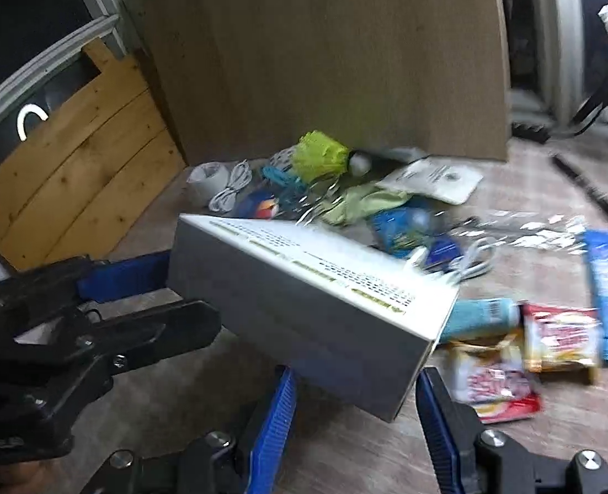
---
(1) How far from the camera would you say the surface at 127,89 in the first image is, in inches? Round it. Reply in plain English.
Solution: About 21 inches from the camera.
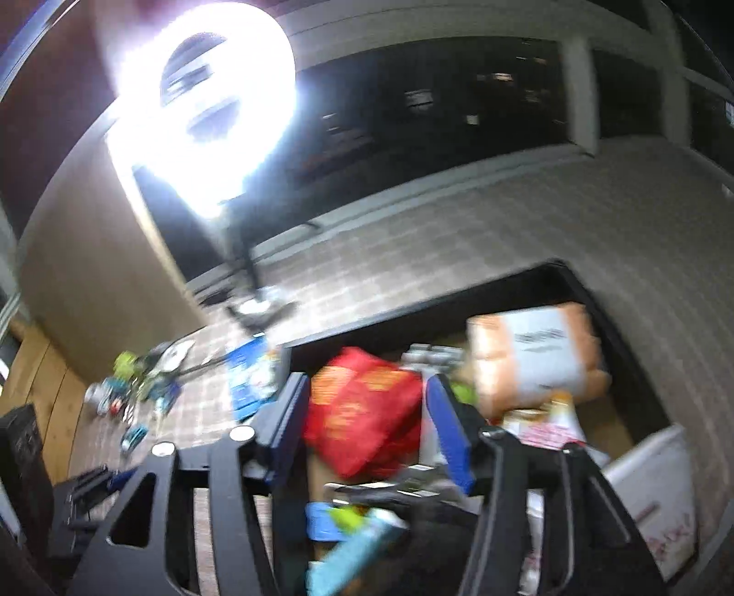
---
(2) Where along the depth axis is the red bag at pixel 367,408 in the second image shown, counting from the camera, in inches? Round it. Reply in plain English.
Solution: Its depth is about 8 inches.
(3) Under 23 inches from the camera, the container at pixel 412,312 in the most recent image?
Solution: yes
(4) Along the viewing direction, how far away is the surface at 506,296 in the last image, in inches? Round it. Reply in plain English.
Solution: About 11 inches.
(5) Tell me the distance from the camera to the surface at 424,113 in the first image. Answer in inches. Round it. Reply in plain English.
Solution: Looks like 13 inches.
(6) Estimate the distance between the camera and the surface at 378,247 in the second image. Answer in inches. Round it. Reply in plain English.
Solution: I'd say 18 inches.
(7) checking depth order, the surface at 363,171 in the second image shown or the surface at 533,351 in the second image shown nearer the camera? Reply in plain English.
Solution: The surface at 533,351 in the second image shown is closer to the camera.
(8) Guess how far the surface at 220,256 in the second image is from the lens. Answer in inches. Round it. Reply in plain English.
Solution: Roughly 22 inches.
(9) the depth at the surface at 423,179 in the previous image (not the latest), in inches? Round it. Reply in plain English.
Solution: Its depth is about 12 inches.
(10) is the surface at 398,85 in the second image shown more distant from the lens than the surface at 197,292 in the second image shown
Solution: no
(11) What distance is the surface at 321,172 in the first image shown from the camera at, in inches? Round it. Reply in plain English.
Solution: 14 inches, roughly.
